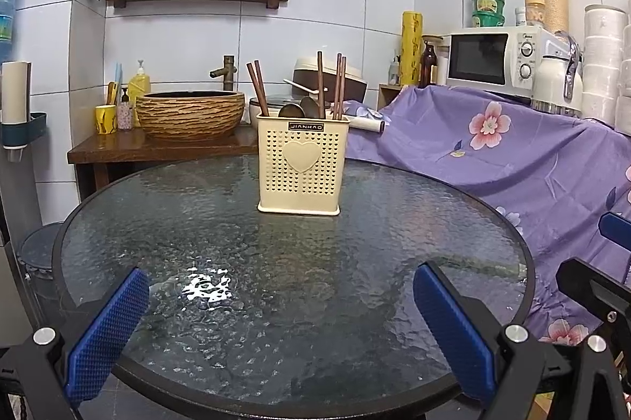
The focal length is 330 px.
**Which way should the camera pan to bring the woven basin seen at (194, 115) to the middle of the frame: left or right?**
Left.

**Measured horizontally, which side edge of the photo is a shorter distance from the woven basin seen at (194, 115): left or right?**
Left.

